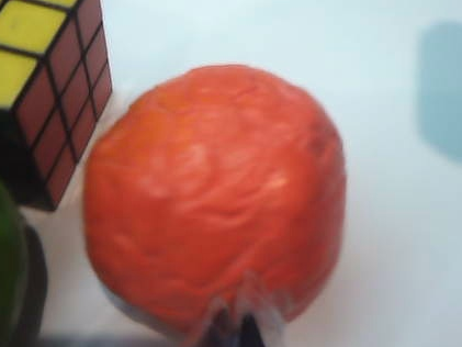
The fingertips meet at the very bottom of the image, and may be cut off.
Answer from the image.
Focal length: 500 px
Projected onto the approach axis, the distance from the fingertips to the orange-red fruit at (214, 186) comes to 27 mm.
